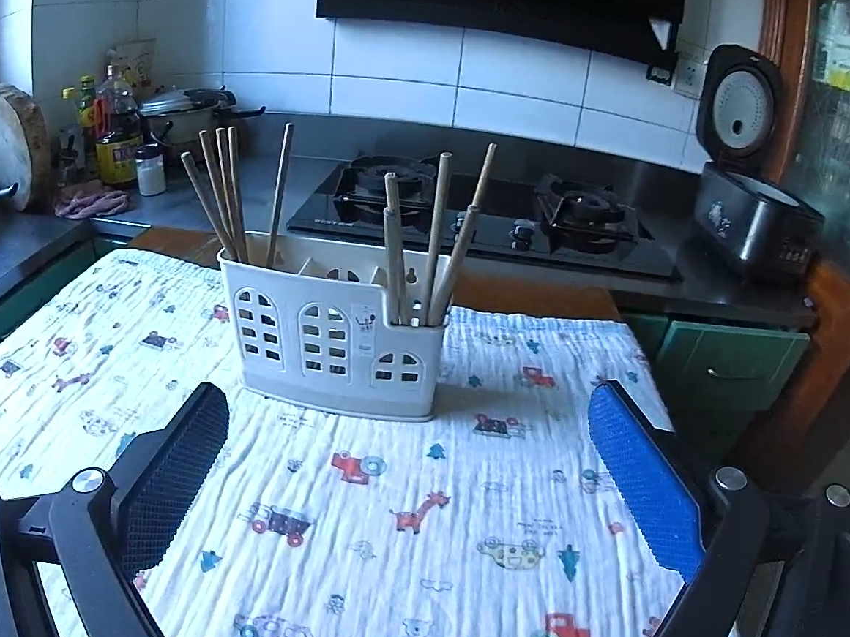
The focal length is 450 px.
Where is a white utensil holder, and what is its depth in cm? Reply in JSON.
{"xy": [318, 342], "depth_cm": 36.8}
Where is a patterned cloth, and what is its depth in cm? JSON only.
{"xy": [465, 560], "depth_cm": 27.3}
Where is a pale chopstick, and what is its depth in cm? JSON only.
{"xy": [286, 147], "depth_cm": 37.5}
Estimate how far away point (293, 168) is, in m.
1.098
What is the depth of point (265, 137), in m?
1.187
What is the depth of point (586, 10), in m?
0.909
